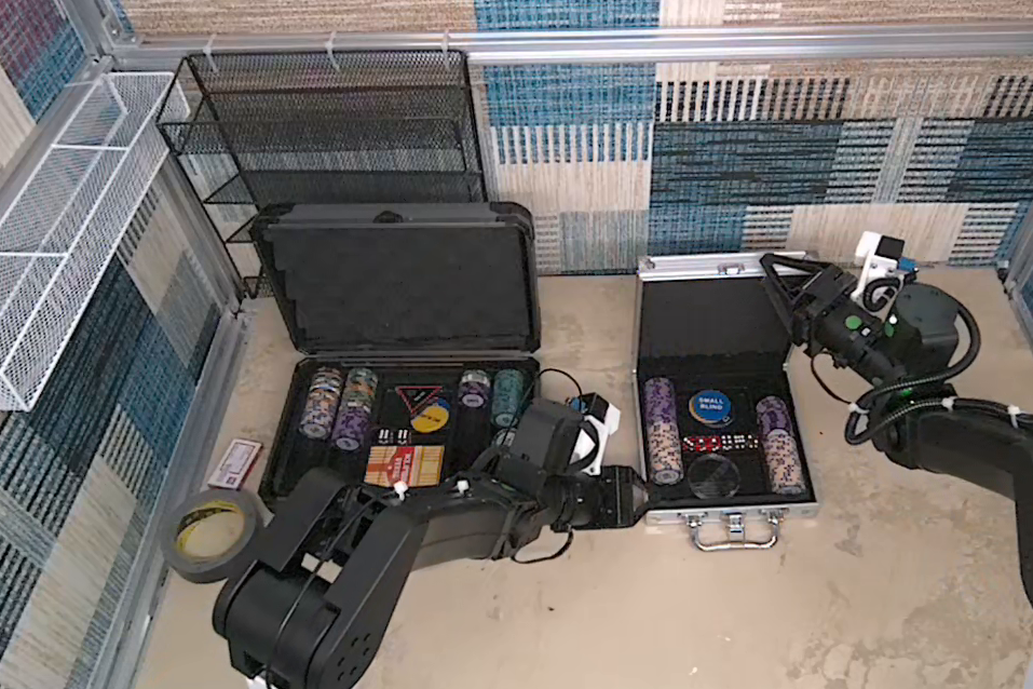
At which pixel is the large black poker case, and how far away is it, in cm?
(406, 331), 106.9 cm
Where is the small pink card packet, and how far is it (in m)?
(238, 459), 1.032 m
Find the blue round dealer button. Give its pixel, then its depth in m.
(714, 408), 1.060 m
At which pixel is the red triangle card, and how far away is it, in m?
(416, 396), 1.075 m
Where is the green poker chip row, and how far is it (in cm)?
(506, 390), 105.0 cm
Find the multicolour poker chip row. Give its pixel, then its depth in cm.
(338, 400), 104.9 cm
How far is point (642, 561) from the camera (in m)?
0.960
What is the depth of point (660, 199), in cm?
116.6
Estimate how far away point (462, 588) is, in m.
0.938
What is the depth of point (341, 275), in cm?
98.8
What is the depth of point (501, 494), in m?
0.730
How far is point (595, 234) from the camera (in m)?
1.207
